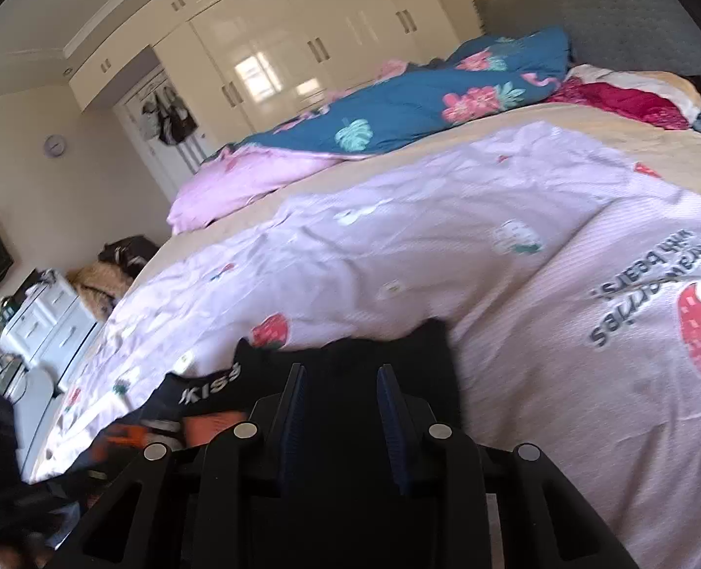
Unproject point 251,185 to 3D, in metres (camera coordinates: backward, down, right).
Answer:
(-1.024, -0.368, -0.359)

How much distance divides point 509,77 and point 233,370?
1.06 m

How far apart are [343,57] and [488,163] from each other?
7.428 feet

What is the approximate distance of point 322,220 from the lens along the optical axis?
20.61 inches

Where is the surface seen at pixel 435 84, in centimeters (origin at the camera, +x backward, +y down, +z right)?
(-71.6, -58.9, 25.3)

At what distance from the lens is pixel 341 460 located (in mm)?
172

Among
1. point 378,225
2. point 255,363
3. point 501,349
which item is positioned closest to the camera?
point 501,349

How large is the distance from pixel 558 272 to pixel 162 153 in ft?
11.96

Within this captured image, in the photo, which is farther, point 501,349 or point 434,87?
point 434,87

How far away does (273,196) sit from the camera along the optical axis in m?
0.97

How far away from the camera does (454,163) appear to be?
0.48 meters

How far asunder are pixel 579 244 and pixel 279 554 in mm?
346

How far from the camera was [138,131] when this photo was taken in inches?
95.20

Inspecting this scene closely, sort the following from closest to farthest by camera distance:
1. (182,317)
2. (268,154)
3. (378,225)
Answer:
(378,225)
(182,317)
(268,154)

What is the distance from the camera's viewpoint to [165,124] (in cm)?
242.0

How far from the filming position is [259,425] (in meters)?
0.08

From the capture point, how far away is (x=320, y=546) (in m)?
0.13

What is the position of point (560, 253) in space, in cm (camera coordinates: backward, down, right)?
(-22.7, -3.1, 19.3)

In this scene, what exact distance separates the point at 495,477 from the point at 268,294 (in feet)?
1.25

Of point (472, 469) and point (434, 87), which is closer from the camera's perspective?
point (472, 469)

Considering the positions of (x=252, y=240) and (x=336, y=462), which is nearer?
(x=336, y=462)

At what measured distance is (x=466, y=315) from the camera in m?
0.23

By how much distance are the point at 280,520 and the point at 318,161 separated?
0.97 meters
